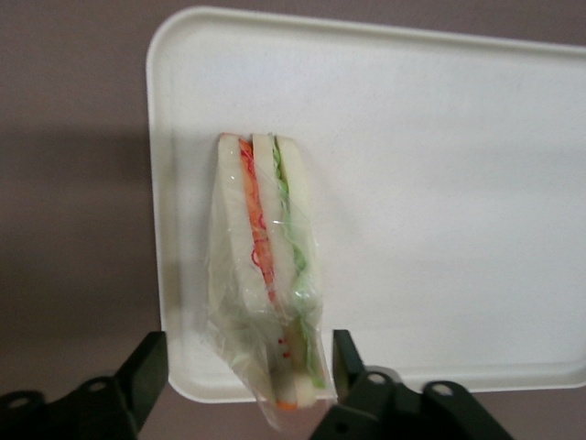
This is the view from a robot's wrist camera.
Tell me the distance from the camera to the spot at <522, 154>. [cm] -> 25.1 centimeters
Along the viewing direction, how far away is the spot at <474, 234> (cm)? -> 26.6 centimeters
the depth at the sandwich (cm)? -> 18.4 centimeters
